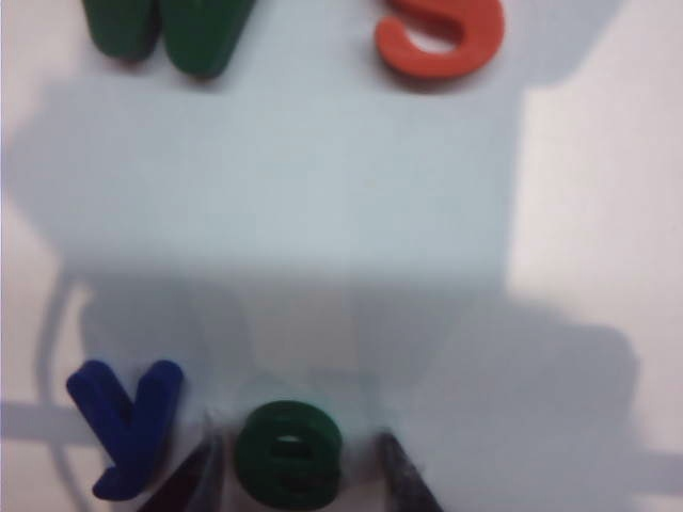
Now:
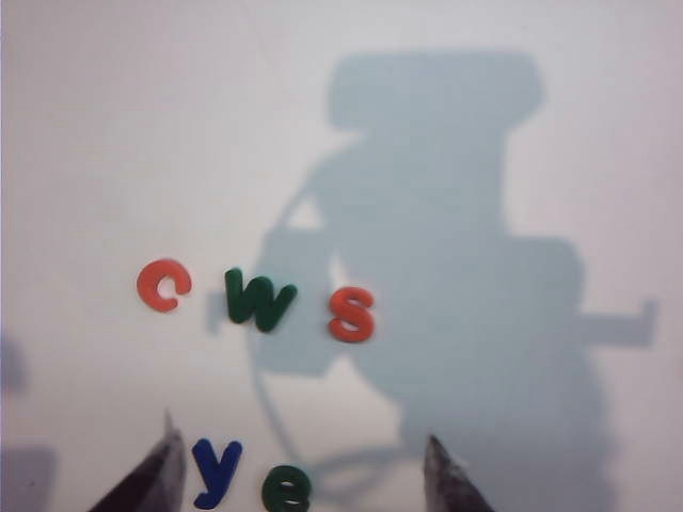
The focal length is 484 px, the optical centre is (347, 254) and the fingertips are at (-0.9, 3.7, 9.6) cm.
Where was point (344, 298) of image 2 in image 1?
out of view
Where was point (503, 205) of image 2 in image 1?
out of view
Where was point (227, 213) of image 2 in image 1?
out of view
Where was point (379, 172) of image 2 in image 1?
out of view
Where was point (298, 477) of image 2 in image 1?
[314, 424]
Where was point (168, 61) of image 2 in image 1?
out of view
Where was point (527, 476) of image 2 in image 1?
out of view
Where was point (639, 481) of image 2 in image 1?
out of view
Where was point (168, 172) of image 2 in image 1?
out of view
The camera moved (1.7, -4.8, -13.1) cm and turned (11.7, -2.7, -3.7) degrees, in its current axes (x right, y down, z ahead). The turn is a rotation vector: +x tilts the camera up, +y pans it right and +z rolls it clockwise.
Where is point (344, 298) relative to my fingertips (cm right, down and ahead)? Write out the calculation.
Same point in image 1: out of view, so can't triangulate
Depth by eye ≈ 21.1 cm
Right of the camera = (x - centre x) × depth / focal length = (344 - 347) × 21.1 / 484 = -0.1 cm
Down from the camera = (y - centre y) × depth / focal length = (298 - 254) × 21.1 / 484 = 1.9 cm
Offset = (right, down, depth) - fingertips = (-0.1, 1.9, 21.1) - (-0.9, 3.7, 9.6) = (0.8, -1.8, 11.5) cm
Would closing now pinch that exact spot? no
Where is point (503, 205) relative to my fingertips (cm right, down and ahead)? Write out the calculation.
Same point in image 1: out of view, so can't triangulate
Depth by eye ≈ 20.1 cm
Right of the camera = (x - centre x) × depth / focal length = (503 - 347) × 20.1 / 484 = 6.5 cm
Down from the camera = (y - centre y) × depth / focal length = (205 - 254) × 20.1 / 484 = -2.0 cm
Offset = (right, down, depth) - fingertips = (6.5, -2.0, 20.1) - (-0.9, 3.7, 9.6) = (7.4, -5.7, 10.5) cm
Would closing now pinch that exact spot? no
